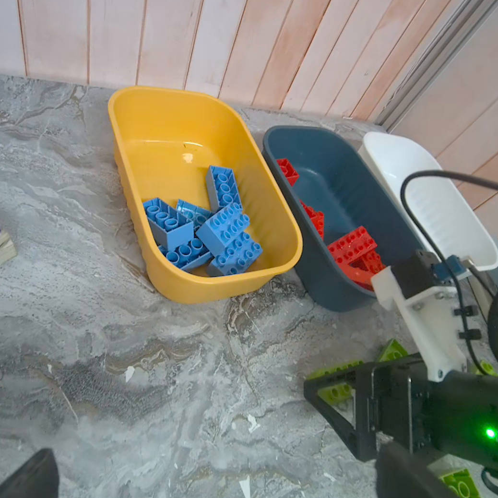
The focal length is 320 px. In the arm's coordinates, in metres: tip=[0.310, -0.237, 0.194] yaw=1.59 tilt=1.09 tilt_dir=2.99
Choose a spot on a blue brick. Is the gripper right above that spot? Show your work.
Blue brick: pixel (228, 223)
Where the gripper would land: (134, 495)
Error right in the picture ≈ 0.060 m
Error up in the picture ≈ 0.227 m
Picture right, in the arm's axes = (cos(yaw), sin(yaw)) = (cos(1.59), sin(1.59)) = (-0.019, 1.000)
Picture up, in the arm's axes = (-sin(yaw), cos(yaw)) = (-1.000, -0.019)
Move = error right * picture right + error up * picture up = 0.060 * (-0.019, 1.000) + 0.227 * (-1.000, -0.019) = (-0.228, 0.056) m
New position = tip + move = (0.310, -0.237) + (-0.228, 0.056) = (0.082, -0.181) m
Distance to move = sqrt((-0.228)^2 + 0.056^2) = 0.235 m
Lined up (within 0.02 m)? 0.235 >= 0.02, so no
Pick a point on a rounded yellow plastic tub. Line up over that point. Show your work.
Rounded yellow plastic tub: pixel (180, 131)
Where the gripper would land: (134, 495)
Error right in the picture ≈ 0.003 m
Error up in the picture ≈ 0.377 m
Picture right, in the arm's axes = (cos(yaw), sin(yaw)) = (cos(1.59), sin(1.59)) = (-0.019, 1.000)
Picture up, in the arm's axes = (-sin(yaw), cos(yaw)) = (-1.000, -0.019)
Move = error right * picture right + error up * picture up = 0.003 * (-0.019, 1.000) + 0.377 * (-1.000, -0.019) = (-0.377, -0.004) m
New position = tip + move = (0.310, -0.237) + (-0.377, -0.004) = (-0.067, -0.241) m
Distance to move = sqrt((-0.377)^2 + (-0.004)^2) = 0.377 m
Lined up to begin with (within 0.02 m)? 0.377 >= 0.02, so no
